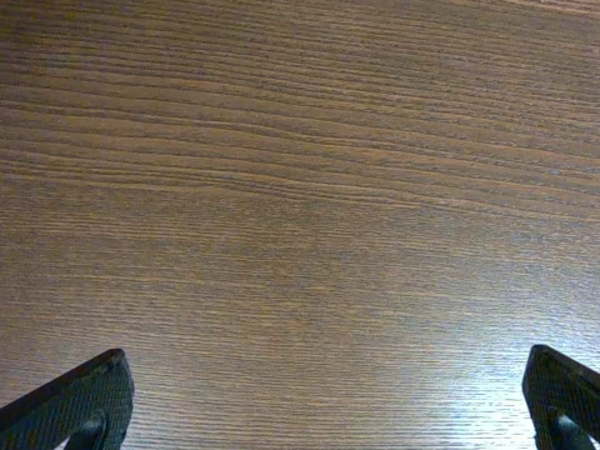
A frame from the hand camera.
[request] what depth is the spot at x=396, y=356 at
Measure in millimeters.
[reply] 210 millimeters
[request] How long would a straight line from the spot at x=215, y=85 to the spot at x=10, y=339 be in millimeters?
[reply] 159 millimeters
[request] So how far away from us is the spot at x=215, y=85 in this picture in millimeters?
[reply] 196 millimeters
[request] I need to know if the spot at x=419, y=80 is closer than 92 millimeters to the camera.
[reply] No
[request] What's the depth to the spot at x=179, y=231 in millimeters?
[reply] 203 millimeters
